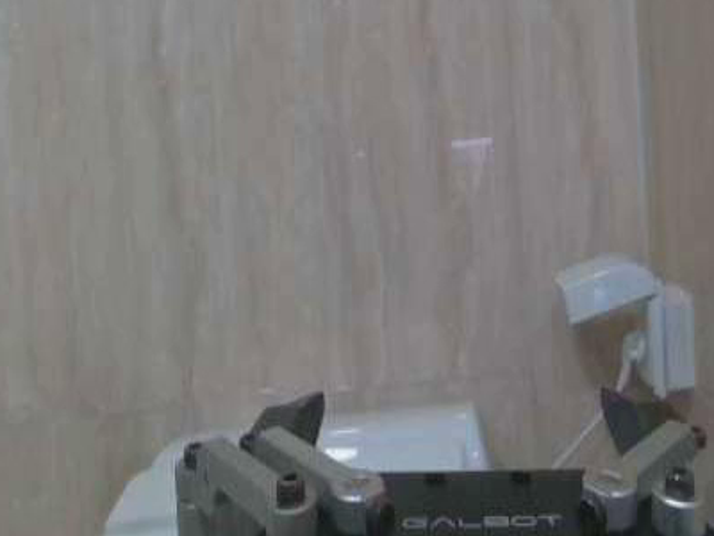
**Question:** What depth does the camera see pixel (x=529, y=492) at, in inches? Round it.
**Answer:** 5

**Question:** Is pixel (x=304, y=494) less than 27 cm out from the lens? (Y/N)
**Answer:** Y

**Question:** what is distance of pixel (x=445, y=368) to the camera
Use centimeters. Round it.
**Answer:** 85

